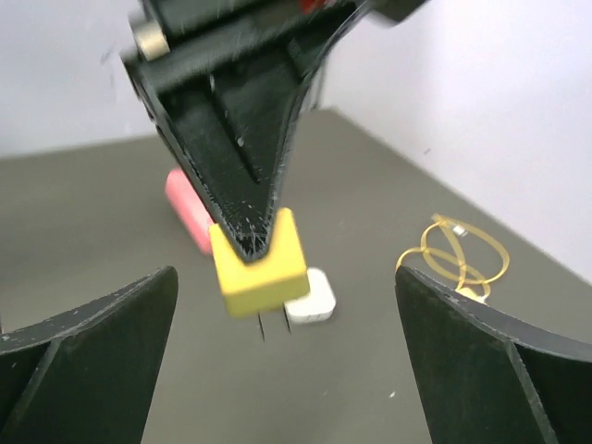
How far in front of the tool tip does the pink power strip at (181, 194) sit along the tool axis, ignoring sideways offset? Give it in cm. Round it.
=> Approx. 26 centimetres.
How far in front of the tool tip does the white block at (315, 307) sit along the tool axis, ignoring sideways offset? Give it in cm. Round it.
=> Approx. 11 centimetres.
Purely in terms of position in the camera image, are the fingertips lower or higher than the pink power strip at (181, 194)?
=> Lower.
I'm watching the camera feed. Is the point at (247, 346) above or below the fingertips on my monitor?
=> Below.
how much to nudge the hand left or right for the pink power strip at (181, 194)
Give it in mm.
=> 149 millimetres left.
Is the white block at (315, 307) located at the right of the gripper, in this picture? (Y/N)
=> Y.
